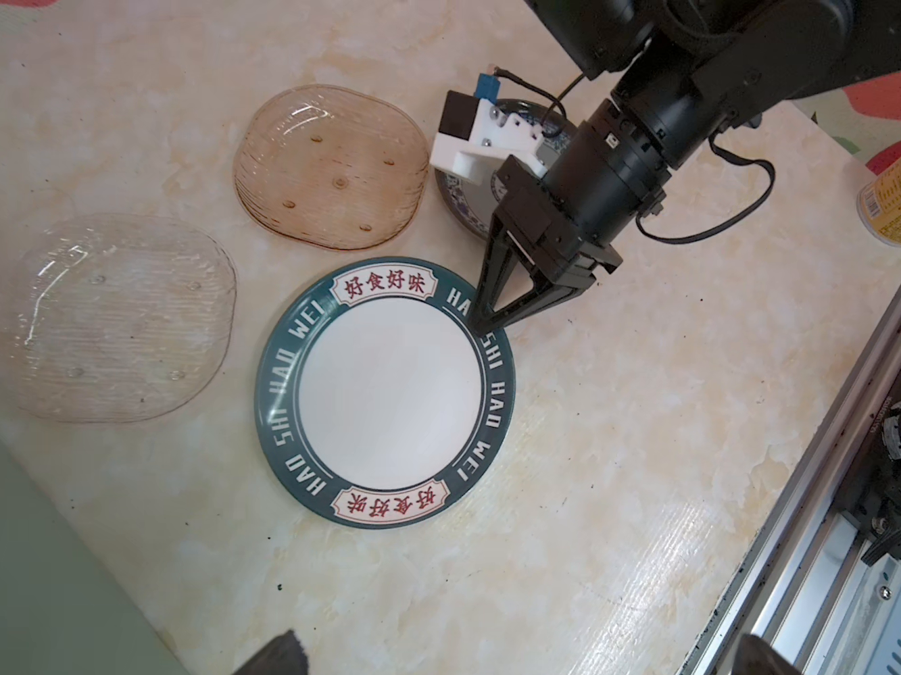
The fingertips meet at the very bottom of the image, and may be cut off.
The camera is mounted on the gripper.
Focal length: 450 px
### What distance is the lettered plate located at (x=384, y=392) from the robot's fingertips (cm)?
27.3 centimetres.

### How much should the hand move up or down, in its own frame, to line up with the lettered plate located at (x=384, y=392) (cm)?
Down: 6.3 centimetres.

